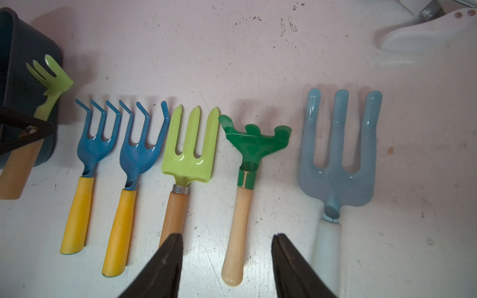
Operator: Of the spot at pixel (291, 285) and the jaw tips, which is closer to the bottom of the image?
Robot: The spot at pixel (291, 285).
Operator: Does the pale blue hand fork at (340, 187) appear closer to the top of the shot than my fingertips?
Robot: Yes.
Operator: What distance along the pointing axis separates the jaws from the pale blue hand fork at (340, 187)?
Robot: 6.6 cm.
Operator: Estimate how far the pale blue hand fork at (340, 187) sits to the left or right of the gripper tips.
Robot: 10.3 cm to the right.
